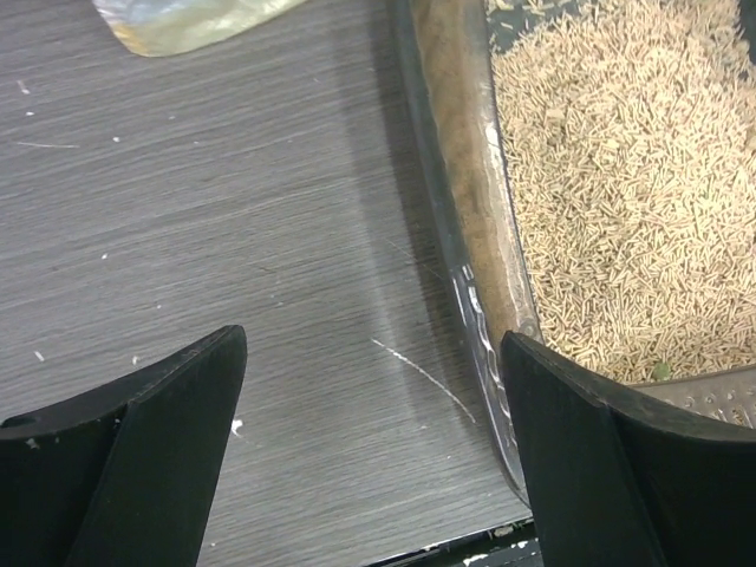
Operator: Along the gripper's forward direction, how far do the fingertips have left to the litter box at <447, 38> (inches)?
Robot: 5.5 in
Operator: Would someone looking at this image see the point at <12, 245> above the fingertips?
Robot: yes
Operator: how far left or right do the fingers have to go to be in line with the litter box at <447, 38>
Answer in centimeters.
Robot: right 3.3 cm
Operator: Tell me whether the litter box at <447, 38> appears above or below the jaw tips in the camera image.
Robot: above
